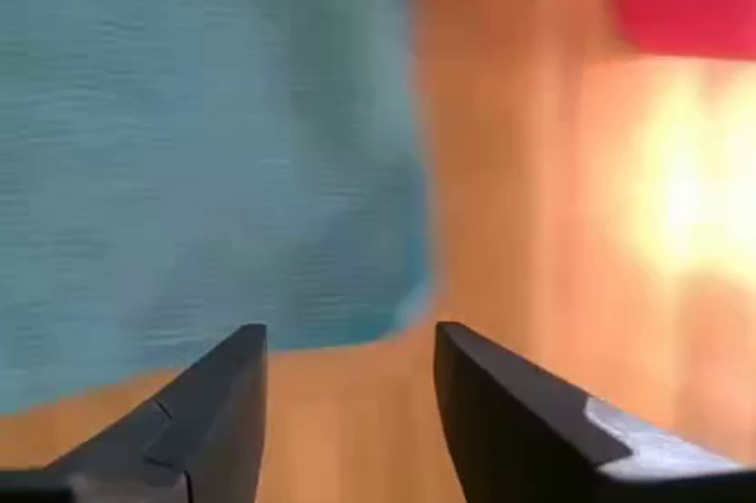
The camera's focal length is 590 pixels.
TCP correction for the teal towel near 66,160: 6.0 cm to the left, 2.9 cm up
end effector to the teal towel near 66,160 axial: 2.7 cm
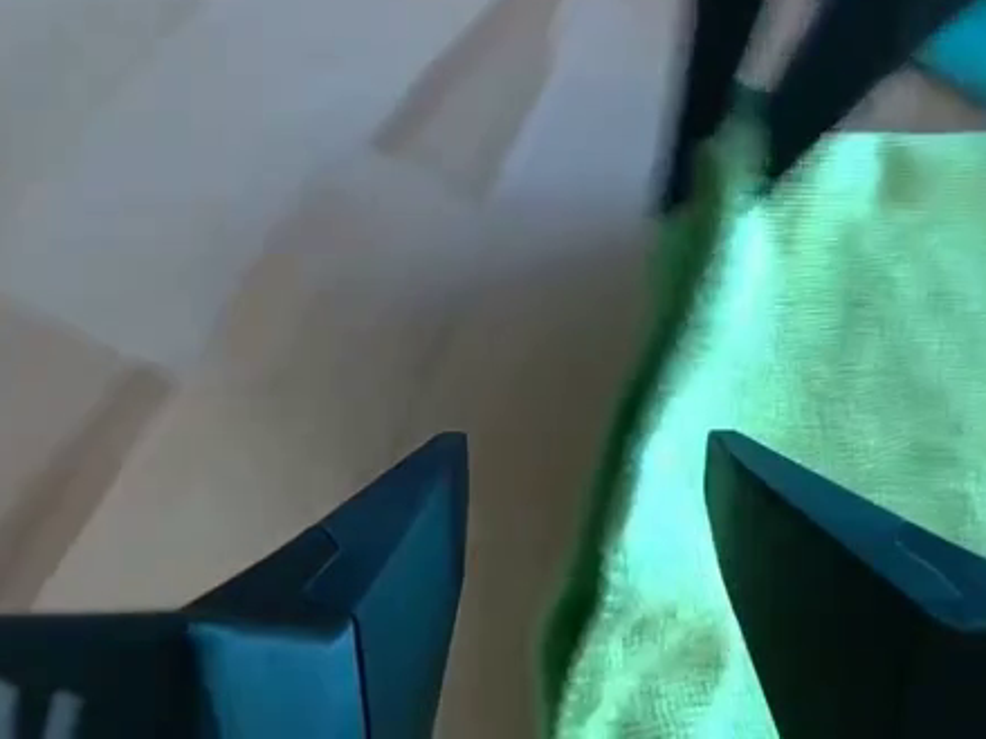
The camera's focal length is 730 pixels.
end effector to the green cloth near 935,320 axial: 10.0 cm
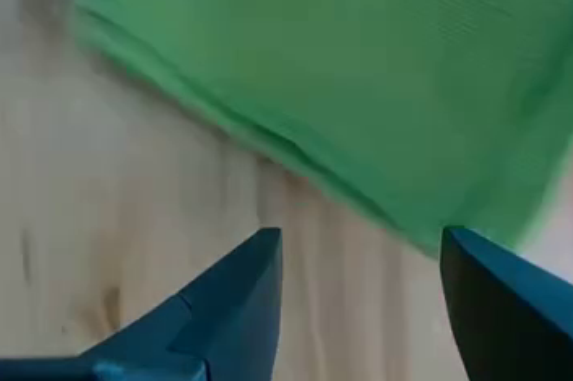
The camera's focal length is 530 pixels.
end effector to the green cloth near 382,12 axial: 9.8 cm
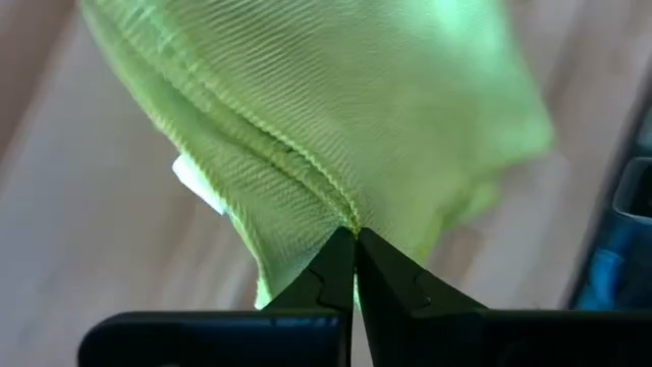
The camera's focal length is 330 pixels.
end effector to the green cloth near 349,110 axial: 4.4 cm
